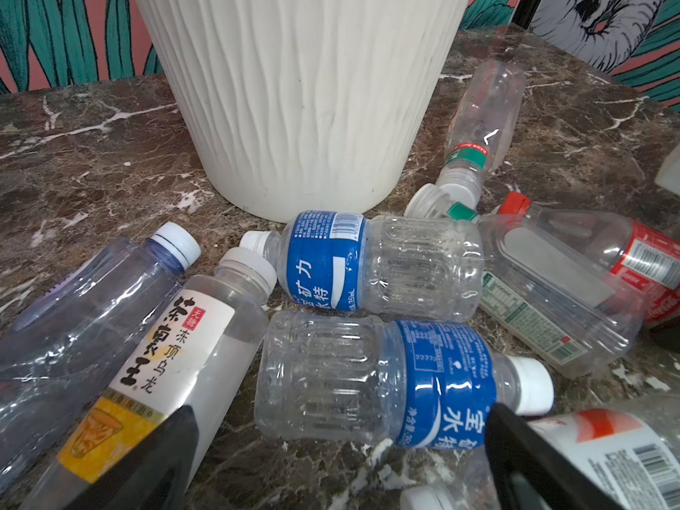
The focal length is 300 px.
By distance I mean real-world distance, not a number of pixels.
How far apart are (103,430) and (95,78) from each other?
18.37 inches

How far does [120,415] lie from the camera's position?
0.437ft

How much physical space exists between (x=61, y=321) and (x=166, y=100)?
0.988ft

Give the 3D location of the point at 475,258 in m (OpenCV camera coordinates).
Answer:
(0.077, 0.002, 0.173)

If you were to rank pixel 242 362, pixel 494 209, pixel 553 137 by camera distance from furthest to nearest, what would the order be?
1. pixel 553 137
2. pixel 494 209
3. pixel 242 362

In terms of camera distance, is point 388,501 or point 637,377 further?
point 637,377

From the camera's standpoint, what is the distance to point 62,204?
0.266 metres

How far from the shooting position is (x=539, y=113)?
42.8 cm

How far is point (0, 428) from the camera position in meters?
0.143

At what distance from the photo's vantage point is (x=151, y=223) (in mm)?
263

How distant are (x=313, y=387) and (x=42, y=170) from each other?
33.4cm

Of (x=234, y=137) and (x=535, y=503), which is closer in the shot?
(x=535, y=503)

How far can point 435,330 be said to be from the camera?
0.166m

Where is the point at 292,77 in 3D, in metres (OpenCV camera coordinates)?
(-0.027, -0.094, 0.169)

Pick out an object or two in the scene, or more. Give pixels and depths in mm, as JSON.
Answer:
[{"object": "blue-labelled bottle", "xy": [382, 388], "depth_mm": 149}, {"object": "yellow-labelled tea bottle", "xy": [176, 351], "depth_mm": 150}]

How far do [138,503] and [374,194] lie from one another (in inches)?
9.63

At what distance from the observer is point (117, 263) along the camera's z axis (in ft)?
0.599

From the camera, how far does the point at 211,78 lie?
0.595 feet
